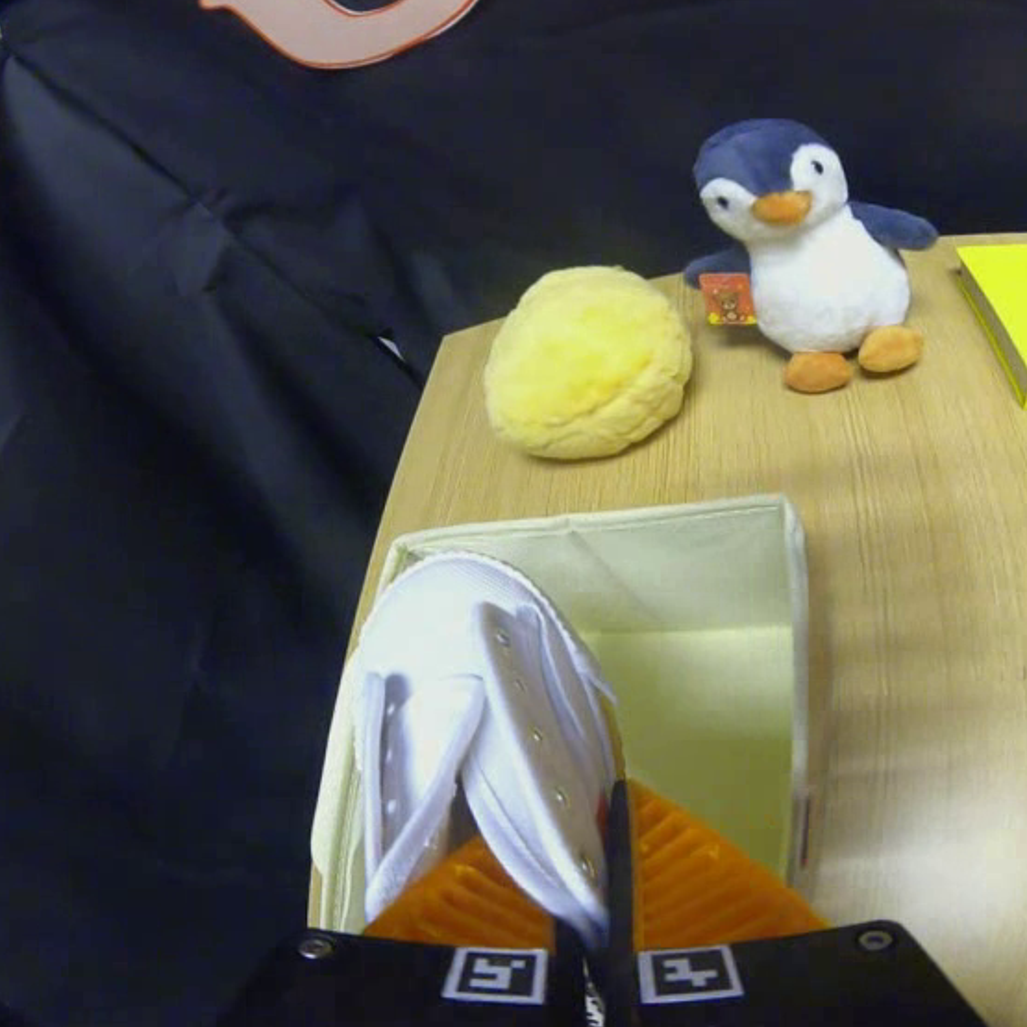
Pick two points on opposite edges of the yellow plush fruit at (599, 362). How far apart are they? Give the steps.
Physical size ≈ 14.3 cm
Endpoints: (487, 362), (691, 362)
Size in the image = 691 − 487 = 204 px
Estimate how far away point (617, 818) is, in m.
0.120
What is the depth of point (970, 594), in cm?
30.8
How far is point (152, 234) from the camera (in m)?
0.532
